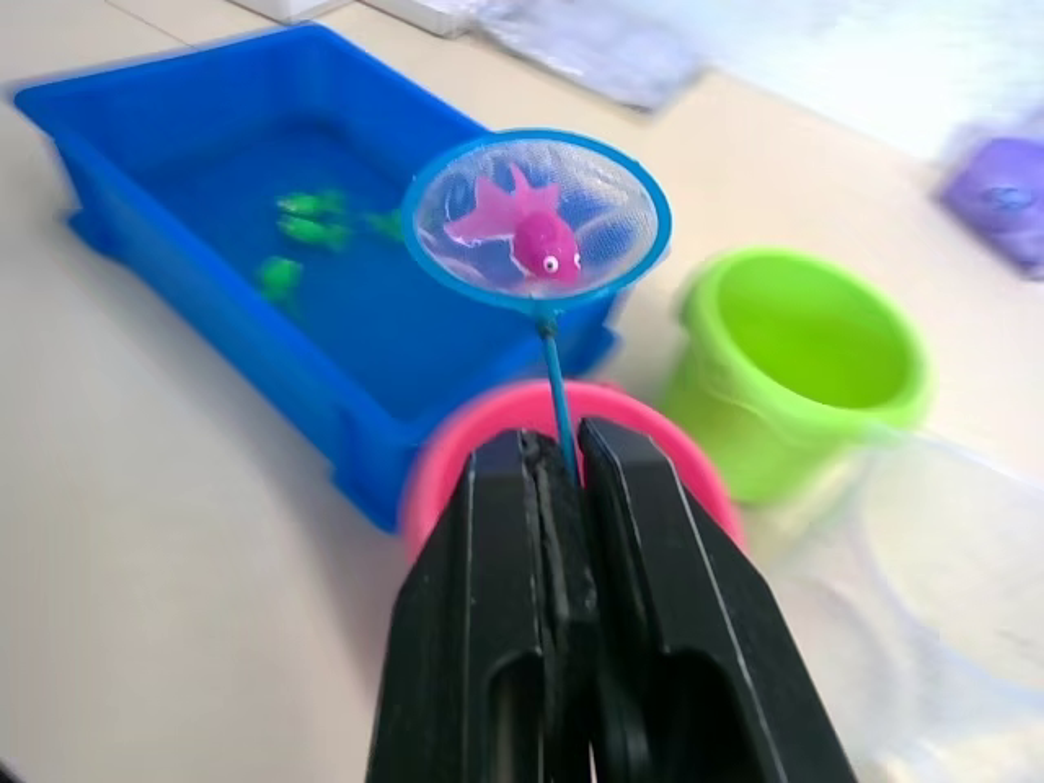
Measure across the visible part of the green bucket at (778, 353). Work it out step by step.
Physical size: about 9.8 cm
Opposite edges: (724, 257), (834, 453)
Size in pixels = sqrt((834 - 724)^2 + (453 - 257)^2) = 225 px
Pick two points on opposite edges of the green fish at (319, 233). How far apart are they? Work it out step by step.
Physical size: about 3.8 cm
Opposite edges: (279, 226), (347, 239)
Size in pixels = sqrt((347 - 279)^2 + (239 - 226)^2) = 69 px
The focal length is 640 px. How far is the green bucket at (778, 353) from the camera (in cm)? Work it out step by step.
Depth = focal length * physical size / size in pixels = 640 * 9.8 / 225 = 27.9 cm
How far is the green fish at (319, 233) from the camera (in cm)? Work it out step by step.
Depth = focal length * physical size / size in pixels = 640 * 3.8 / 69 = 35.2 cm
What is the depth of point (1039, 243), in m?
0.493
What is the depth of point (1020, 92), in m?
0.557
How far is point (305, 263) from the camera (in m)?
0.348
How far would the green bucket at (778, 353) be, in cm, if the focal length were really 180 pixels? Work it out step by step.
Depth = focal length * physical size / size in pixels = 180 * 9.8 / 225 = 7.8 cm
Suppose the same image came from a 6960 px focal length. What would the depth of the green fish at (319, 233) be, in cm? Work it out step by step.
Depth = focal length * physical size / size in pixels = 6960 * 3.8 / 69 = 383.3 cm
